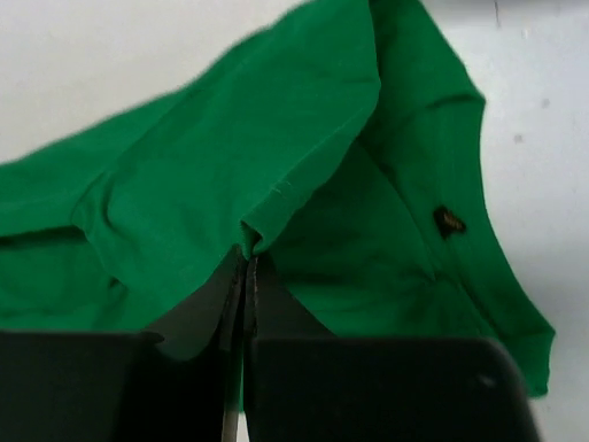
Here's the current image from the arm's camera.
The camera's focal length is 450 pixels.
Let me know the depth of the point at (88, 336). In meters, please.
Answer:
0.034 m.
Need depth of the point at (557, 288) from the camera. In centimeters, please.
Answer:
25.0 cm.
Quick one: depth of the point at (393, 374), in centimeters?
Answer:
3.3 cm.
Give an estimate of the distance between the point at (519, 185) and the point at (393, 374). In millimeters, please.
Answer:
248 mm.
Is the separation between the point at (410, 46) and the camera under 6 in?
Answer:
No.
